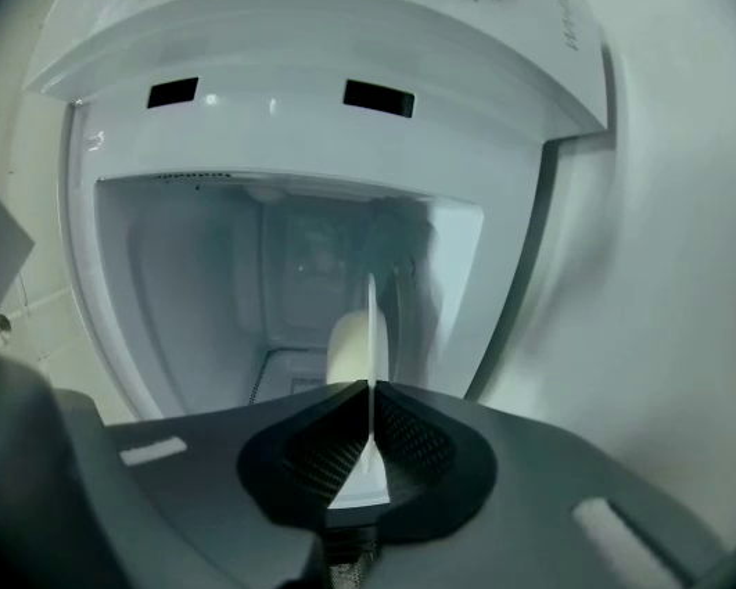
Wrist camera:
[request] Camera distance of the spot at pixel (354, 166)?
[reply] Roughly 6.7 cm.
[request] From the viewpoint of this shot, is the spot at pixel (544, 221) under 20 cm away? Reply YES or NO.
[reply] YES.
[request] Which one is deeper in the image, the spot at pixel (390, 185) or the spot at pixel (483, 380)?
[reply] The spot at pixel (483, 380).
